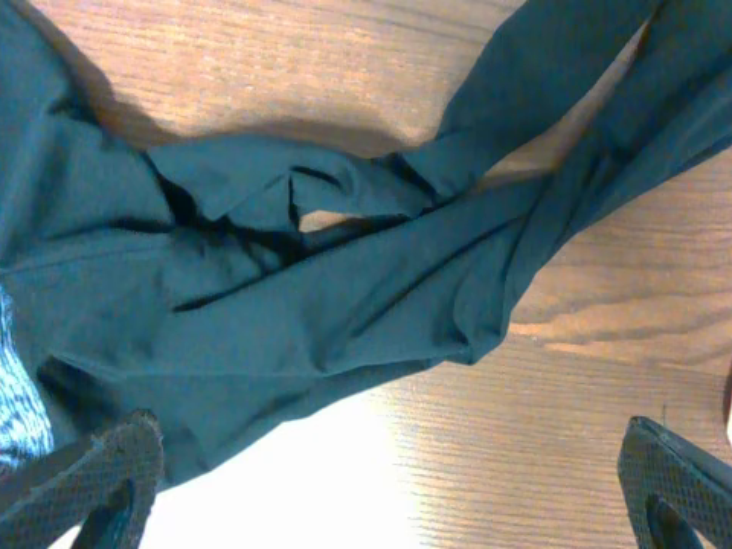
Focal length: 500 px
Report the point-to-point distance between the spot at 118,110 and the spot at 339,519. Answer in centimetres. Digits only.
29.8

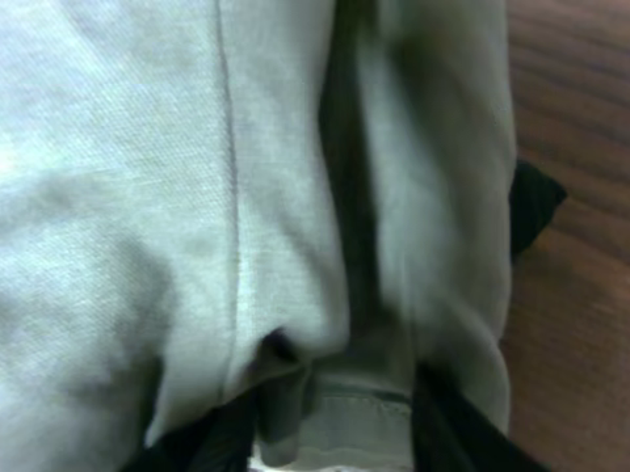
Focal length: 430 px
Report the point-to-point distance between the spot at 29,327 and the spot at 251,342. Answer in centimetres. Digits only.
3.6

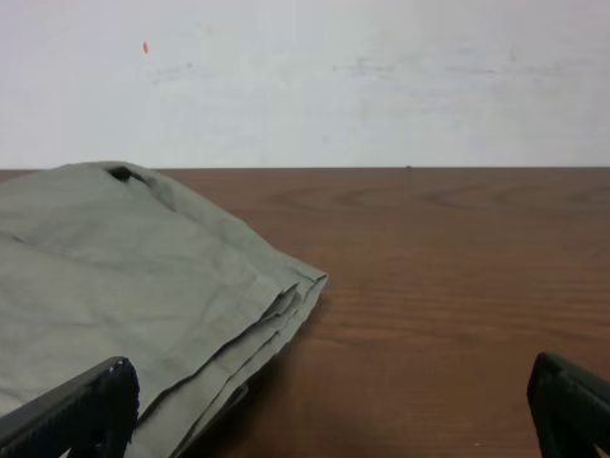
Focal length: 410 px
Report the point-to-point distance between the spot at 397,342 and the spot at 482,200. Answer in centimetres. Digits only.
28.7

